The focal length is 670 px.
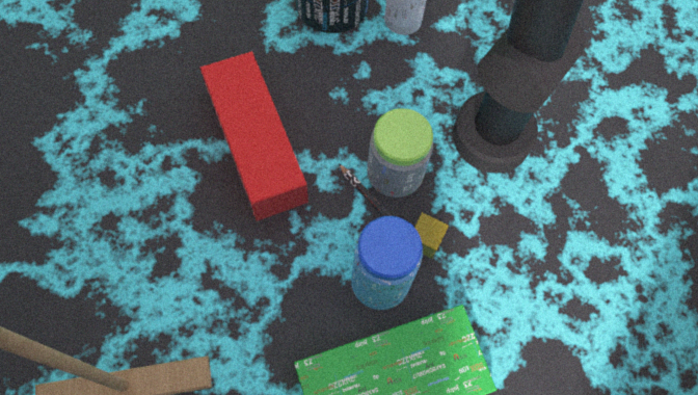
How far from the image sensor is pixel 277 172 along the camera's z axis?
68.9cm

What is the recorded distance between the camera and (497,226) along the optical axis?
729 millimetres

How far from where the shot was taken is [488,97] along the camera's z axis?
0.671 m

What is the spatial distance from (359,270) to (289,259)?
0.130 metres

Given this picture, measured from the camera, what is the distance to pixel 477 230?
727mm

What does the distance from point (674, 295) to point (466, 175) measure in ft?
0.845

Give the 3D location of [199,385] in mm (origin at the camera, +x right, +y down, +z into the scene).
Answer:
(-142, 179, 649)

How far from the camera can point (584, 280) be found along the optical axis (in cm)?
70.9

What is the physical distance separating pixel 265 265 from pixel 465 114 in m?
0.274

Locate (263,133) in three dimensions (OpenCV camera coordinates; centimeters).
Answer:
(-9.0, -6.7, 70.4)

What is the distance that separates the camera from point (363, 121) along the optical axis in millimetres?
773

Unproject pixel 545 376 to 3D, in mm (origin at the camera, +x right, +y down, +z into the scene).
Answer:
(199, 181, 671)

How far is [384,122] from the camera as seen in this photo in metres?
0.664

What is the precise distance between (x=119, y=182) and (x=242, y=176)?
149mm

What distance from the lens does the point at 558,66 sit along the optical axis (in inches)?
23.08

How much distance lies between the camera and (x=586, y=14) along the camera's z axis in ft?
2.755
